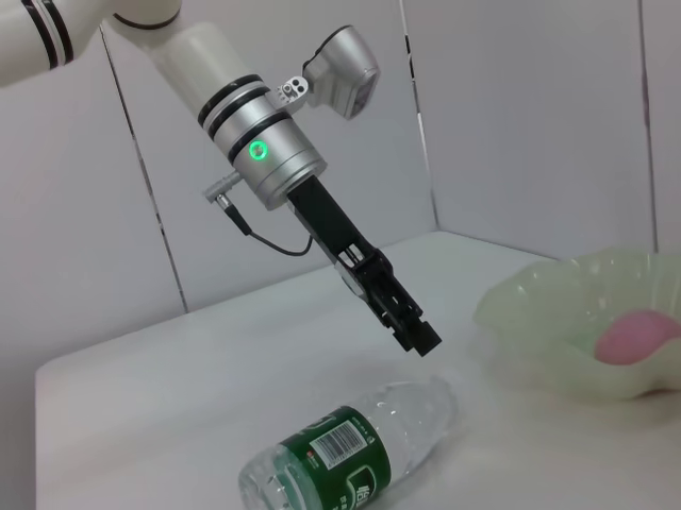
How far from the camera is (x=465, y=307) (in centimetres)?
71.2

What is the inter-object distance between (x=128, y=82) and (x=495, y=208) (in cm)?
49.9

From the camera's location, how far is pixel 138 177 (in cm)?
83.3

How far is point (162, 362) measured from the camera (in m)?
0.734

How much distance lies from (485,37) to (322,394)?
1.553 ft

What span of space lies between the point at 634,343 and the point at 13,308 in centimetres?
70.3

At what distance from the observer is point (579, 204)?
726 mm

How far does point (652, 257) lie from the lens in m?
0.597

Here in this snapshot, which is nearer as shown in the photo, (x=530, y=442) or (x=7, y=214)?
(x=530, y=442)

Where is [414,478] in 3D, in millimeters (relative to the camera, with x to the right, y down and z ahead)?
(46, 154, 447)

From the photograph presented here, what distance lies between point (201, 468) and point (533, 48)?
549 mm

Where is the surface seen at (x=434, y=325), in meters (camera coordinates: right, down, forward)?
(0.092, 0.074, 0.682)

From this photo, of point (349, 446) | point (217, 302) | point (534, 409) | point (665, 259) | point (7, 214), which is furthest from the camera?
point (217, 302)

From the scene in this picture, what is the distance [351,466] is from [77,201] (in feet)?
1.877

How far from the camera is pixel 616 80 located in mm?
629

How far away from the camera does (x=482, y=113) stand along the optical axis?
0.829 meters

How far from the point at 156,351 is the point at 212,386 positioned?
15.0 cm

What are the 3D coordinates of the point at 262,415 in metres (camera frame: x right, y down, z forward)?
(-0.076, 0.142, 0.572)

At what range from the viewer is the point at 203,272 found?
0.893m

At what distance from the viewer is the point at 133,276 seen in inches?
33.68

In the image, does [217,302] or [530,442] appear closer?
[530,442]

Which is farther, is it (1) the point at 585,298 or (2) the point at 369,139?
(2) the point at 369,139

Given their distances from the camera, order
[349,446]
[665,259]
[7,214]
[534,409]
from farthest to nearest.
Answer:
[7,214], [665,259], [534,409], [349,446]
